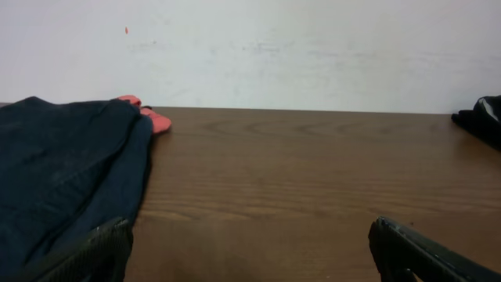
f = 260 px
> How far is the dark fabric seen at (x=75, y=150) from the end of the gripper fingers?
Something like 0.350 m.
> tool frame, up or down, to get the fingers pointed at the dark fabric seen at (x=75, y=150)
It's down in the gripper's frame.
